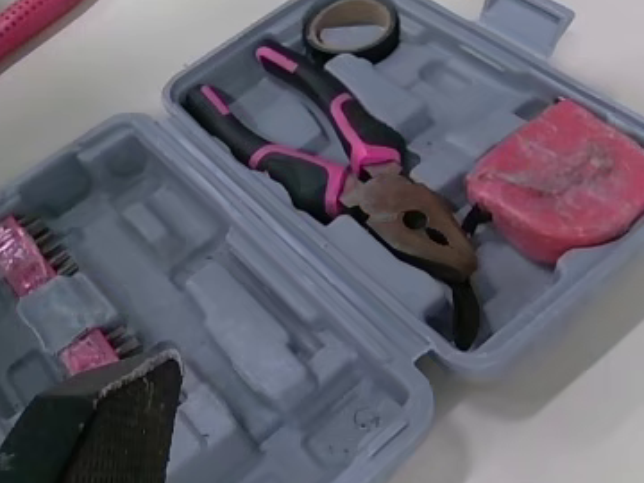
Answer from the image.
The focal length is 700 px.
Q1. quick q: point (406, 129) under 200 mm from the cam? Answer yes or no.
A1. no

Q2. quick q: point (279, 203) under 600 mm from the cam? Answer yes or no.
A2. yes

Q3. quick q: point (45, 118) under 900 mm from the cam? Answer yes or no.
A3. yes

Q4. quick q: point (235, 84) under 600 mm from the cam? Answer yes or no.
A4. yes

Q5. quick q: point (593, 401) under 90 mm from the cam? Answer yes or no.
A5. no

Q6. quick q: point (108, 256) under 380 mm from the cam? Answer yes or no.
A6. yes

